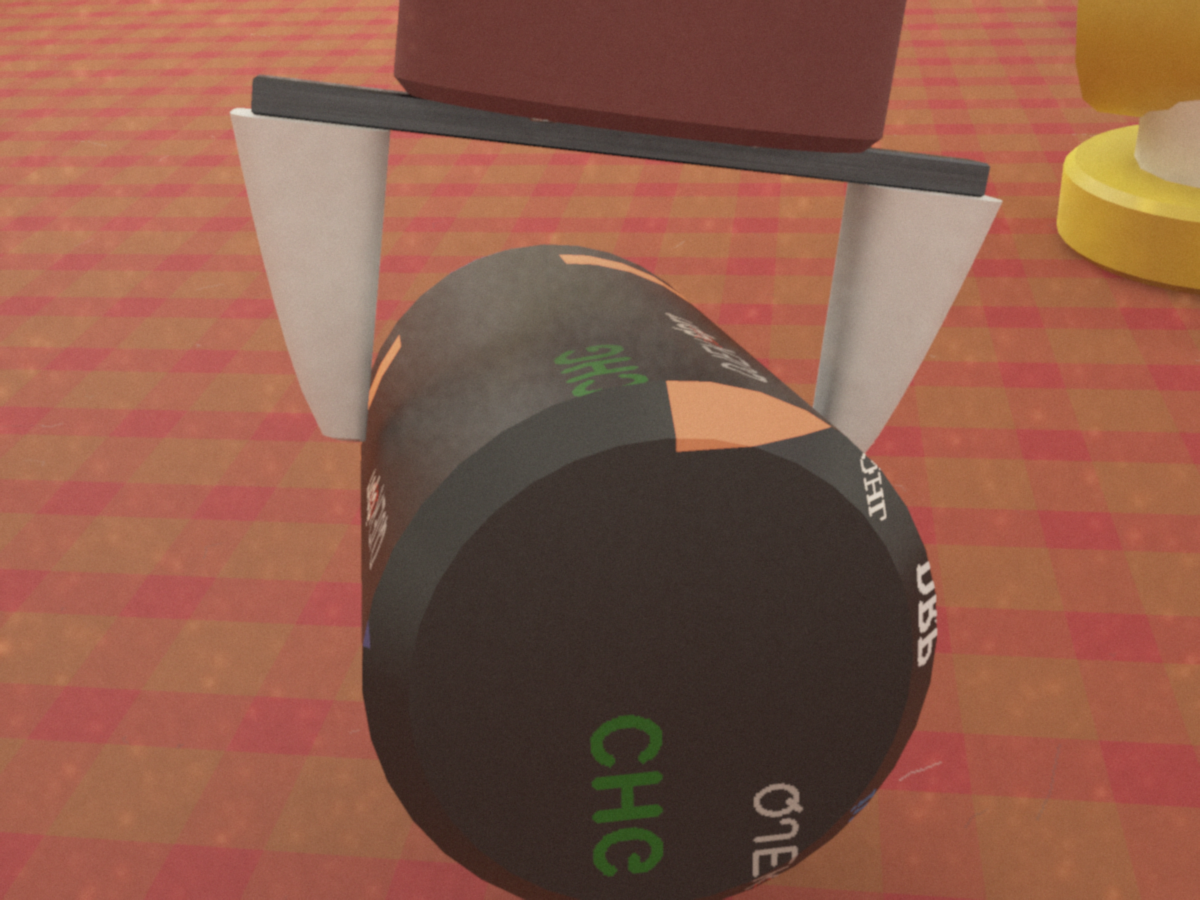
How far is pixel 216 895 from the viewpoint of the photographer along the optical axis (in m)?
0.30

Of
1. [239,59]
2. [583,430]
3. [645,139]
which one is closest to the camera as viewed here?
[583,430]

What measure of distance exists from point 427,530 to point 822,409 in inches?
3.87

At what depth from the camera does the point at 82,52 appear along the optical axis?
3.428 feet

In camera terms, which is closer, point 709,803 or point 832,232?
point 709,803

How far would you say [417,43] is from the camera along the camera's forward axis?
0.21m

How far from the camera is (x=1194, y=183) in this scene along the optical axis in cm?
55.8

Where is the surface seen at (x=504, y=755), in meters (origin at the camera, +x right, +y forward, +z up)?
(-0.013, 0.185, -0.041)

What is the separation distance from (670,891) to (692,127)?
0.11 metres

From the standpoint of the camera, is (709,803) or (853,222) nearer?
(709,803)

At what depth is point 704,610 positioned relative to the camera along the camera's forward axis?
18.4cm

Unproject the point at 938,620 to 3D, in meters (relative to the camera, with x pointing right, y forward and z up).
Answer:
(0.091, 0.369, -0.046)

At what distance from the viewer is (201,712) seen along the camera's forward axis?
0.35m

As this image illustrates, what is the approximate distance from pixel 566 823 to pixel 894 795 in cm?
14.4

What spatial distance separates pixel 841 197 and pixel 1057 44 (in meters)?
0.35

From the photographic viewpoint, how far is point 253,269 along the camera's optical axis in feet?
2.05

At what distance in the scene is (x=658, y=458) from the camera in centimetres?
17.6
